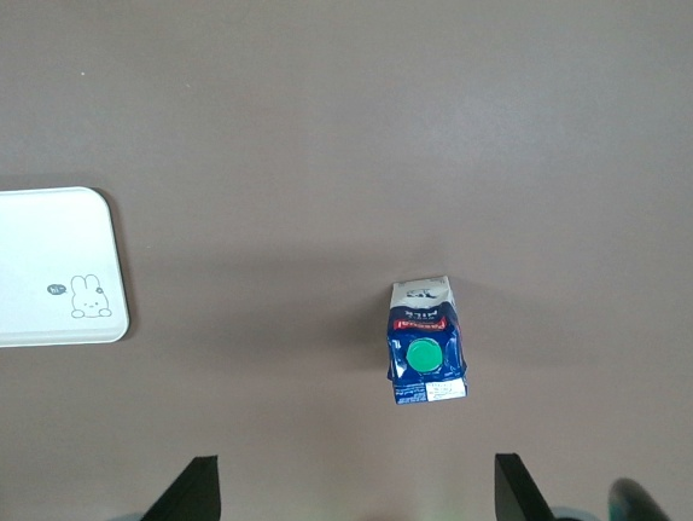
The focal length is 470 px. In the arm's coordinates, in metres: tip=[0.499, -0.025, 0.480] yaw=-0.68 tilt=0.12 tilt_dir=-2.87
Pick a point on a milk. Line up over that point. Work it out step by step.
Milk: at (424, 342)
Where the gripper would land: (401, 259)
Error right in the picture ≈ 0.028 m
Error up in the picture ≈ -0.051 m
Picture right, in the arm's axes = (cos(yaw), sin(yaw)) = (cos(-0.68), sin(-0.68)) = (0.778, -0.629)
Picture up, in the arm's axes = (-sin(yaw), cos(yaw)) = (0.629, 0.778)
Move = error right · picture right + error up · picture up = 0.028 · (0.778, -0.629) + (-0.051) · (0.629, 0.778) = (-0.010, -0.057) m
Target = tip + move = (0.499, -0.025) + (-0.010, -0.057) = (0.489, -0.082) m
Distance to move = √((-0.010)² + (-0.057)²) = 0.058 m
Lined up to begin with (within 0.02 m)? 0.058 ≥ 0.02, so no
